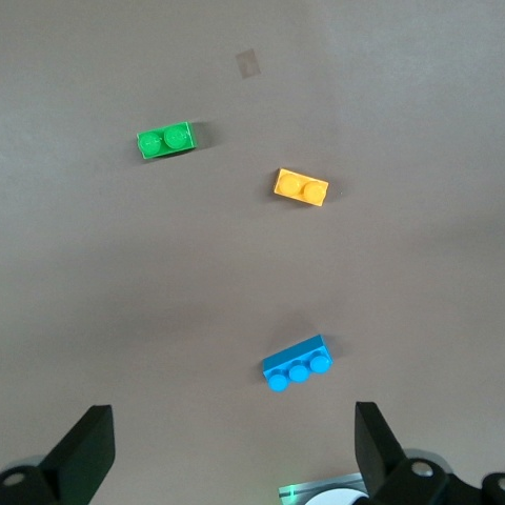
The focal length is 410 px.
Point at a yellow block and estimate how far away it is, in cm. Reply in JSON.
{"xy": [297, 186], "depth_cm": 49.6}
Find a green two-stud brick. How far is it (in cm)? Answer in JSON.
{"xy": [170, 139], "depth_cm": 47.0}
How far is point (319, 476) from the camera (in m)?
0.663
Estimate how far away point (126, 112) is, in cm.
51.0
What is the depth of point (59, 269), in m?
0.562
